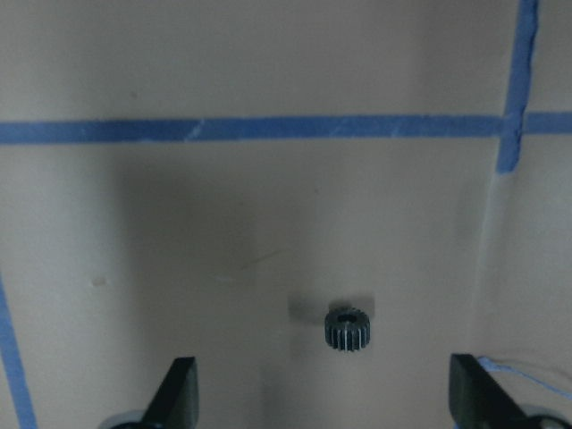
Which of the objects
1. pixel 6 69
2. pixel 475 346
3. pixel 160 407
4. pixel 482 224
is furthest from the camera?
pixel 475 346

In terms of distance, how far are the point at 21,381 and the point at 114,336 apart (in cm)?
6.0

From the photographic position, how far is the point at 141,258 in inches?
7.86

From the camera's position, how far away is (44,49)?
16.9 cm

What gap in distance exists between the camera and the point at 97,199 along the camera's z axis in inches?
7.47

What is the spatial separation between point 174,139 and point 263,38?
0.187ft

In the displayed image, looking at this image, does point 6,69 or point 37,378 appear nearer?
point 6,69

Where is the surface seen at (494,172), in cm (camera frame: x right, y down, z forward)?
(9.4, -2.0, 19.0)

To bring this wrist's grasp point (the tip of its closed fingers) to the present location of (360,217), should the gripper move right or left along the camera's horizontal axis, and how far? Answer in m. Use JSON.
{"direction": "right", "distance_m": 0.022}

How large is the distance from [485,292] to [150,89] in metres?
0.19

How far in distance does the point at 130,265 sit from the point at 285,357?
0.305 feet

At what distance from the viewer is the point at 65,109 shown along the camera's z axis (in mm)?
177

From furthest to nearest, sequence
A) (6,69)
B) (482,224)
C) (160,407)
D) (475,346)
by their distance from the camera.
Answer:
(475,346) > (482,224) > (6,69) > (160,407)

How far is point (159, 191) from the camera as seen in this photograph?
189 mm

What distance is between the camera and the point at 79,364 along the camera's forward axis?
21.8cm

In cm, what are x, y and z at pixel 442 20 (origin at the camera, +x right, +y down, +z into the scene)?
(6.3, -8.0, 16.9)

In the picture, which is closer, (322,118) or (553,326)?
(322,118)

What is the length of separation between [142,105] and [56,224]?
0.231ft

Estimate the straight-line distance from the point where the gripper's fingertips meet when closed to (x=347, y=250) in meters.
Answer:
0.06

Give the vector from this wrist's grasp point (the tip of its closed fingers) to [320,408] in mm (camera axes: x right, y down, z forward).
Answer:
(5, 50, 71)

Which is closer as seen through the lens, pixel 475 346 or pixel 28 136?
pixel 28 136

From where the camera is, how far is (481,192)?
0.632 feet

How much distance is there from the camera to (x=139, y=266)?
0.20m

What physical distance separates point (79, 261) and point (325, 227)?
0.392 feet

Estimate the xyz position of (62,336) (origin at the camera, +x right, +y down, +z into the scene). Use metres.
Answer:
(-0.116, 0.062, 0.212)

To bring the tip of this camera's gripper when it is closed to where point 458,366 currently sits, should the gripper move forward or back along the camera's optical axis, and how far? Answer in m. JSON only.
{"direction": "back", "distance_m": 0.023}

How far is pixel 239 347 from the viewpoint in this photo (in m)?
0.22
